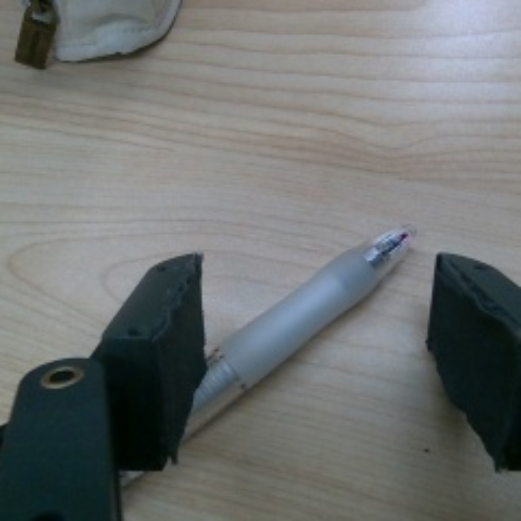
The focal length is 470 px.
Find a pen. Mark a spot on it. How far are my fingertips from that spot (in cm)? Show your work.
Where the fingertips would meet: pixel (315, 296), depth ≈ 11.2 cm
Pen: pixel (298, 315), depth ≈ 10.7 cm
Ahead = object depth − fingertip depth = 10.7 − 11.2 = -0.5 cm
Right of the fingertips ≈ -0.4 cm
Down from the fingertips ≈ 0.4 cm
Total distance = √(ahead² + right² + down²) = √((-0.5)² + (-0.4)² + 0.4²) = 0.8 cm
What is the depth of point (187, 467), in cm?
10.2
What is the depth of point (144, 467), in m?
0.071
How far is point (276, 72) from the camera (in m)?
0.154
